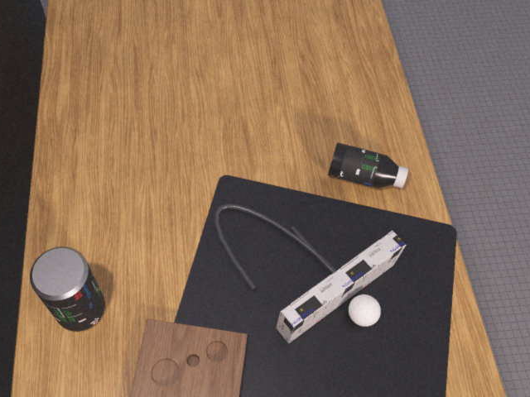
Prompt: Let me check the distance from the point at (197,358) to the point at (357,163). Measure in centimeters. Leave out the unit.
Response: 35

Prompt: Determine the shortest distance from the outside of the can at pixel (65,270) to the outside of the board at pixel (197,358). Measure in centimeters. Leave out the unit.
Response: 6

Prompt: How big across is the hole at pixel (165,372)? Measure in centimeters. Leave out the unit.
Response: 3

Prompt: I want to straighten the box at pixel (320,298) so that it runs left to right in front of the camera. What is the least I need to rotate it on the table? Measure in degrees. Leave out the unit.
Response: 38

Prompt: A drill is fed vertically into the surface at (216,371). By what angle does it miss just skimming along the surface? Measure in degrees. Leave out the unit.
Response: 90

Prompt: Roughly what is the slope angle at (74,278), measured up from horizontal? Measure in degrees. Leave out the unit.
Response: 0

